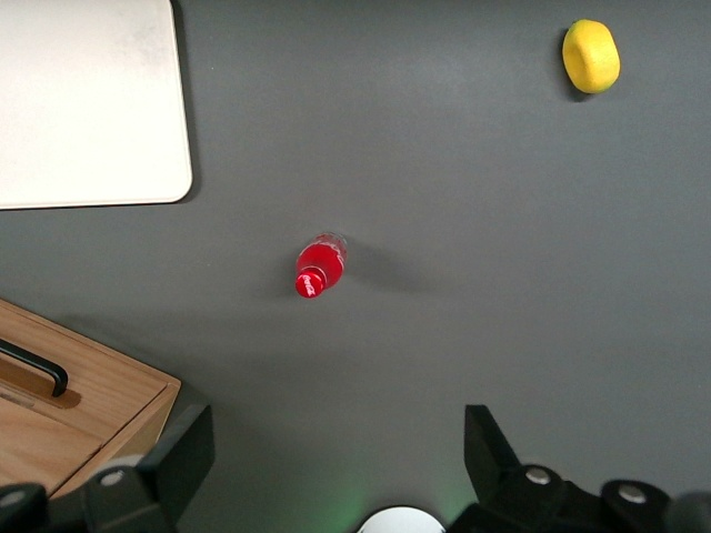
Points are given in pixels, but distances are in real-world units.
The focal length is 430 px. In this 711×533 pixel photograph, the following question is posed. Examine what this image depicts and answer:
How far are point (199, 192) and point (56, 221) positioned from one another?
0.682 feet

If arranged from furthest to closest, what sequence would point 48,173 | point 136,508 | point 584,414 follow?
point 584,414 → point 48,173 → point 136,508

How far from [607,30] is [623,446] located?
578 millimetres

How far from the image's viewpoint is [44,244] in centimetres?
59.3

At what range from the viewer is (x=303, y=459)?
65.6 cm

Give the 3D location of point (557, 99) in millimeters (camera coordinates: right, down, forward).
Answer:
(249, -213, 538)

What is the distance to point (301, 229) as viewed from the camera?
58.2 centimetres

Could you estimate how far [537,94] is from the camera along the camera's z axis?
1.762ft

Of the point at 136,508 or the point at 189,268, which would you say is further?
the point at 189,268

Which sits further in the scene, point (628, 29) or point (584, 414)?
point (584, 414)

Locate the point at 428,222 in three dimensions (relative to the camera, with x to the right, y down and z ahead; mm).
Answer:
(91, -60, 577)

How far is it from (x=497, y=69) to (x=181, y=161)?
42.4 cm

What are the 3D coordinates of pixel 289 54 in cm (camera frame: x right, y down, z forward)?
(-8.9, -26.7, 53.6)

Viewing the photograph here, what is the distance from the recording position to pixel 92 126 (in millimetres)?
558

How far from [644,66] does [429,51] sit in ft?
0.880

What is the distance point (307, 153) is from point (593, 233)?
0.398 metres

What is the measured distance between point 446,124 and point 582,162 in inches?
7.30

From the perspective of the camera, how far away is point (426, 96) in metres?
0.542

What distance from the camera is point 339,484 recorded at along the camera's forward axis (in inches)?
26.13

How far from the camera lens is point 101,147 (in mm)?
564

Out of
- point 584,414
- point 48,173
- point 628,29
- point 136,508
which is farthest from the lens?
point 584,414

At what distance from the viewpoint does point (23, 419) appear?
1.509 ft

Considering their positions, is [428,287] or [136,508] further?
[428,287]
